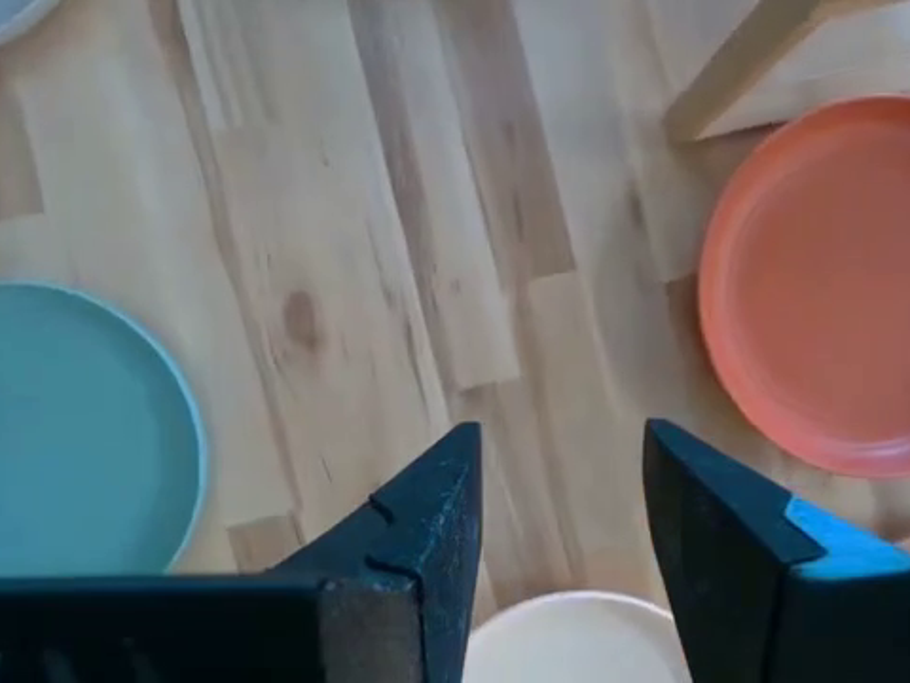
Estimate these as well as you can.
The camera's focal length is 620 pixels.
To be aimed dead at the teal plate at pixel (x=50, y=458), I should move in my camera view down.
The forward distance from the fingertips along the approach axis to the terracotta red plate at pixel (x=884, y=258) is 24.1 centimeters.
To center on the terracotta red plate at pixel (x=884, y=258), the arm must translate right.
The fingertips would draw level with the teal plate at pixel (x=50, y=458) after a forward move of 18.9 centimeters.
